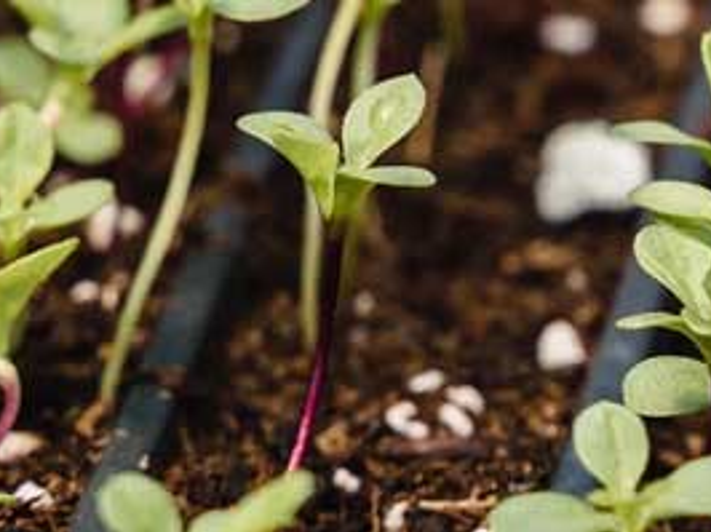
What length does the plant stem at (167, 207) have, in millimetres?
Approximately 34 mm.
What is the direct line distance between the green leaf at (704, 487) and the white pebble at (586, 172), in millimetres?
Approximately 108 mm.
